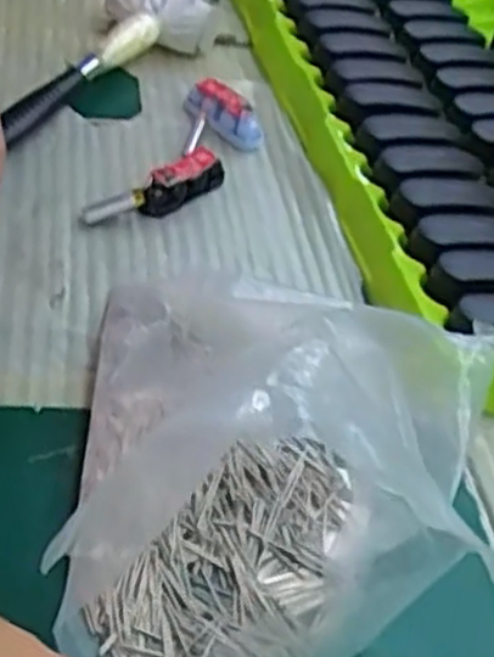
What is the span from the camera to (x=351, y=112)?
0.555 m

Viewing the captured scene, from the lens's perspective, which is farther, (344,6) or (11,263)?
(344,6)

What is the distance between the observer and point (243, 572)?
0.363m

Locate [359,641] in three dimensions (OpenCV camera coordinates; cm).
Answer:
(4.1, 11.5, 34.1)

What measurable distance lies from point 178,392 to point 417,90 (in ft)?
0.979

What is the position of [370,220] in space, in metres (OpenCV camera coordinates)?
(0.068, -0.060, 0.511)

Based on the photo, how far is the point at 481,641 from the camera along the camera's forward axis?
14.09 inches

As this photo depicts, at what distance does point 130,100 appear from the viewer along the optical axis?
1.918 ft

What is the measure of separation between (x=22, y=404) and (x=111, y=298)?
0.244ft

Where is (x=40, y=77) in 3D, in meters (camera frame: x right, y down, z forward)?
(-0.131, -0.160, 0.565)

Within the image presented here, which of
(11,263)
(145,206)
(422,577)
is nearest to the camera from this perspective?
(422,577)

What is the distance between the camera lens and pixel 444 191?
1.652 feet

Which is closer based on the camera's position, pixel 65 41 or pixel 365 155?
pixel 365 155

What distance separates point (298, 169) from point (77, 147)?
135 mm

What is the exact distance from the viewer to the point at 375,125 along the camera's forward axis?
0.538m

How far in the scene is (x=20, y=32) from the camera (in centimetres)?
62.0

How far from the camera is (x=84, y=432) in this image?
1.295ft

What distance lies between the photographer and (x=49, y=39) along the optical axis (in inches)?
24.24

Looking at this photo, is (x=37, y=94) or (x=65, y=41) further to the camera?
(x=65, y=41)

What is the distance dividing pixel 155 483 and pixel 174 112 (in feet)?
0.964

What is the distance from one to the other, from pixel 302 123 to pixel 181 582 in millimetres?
325

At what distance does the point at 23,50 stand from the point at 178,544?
0.383 meters

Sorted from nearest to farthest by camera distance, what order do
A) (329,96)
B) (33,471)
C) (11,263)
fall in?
(33,471) → (11,263) → (329,96)
